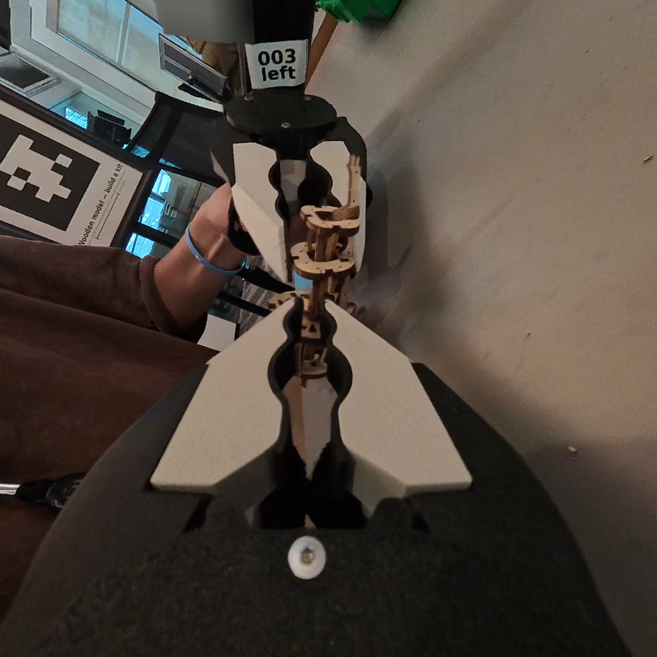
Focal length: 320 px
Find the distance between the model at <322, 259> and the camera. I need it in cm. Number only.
14.2

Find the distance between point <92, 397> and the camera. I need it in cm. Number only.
27.5

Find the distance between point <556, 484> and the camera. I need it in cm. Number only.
9.2

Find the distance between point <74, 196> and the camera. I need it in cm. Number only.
54.9

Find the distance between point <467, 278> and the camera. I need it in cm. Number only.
14.3

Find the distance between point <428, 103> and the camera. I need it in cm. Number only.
22.2

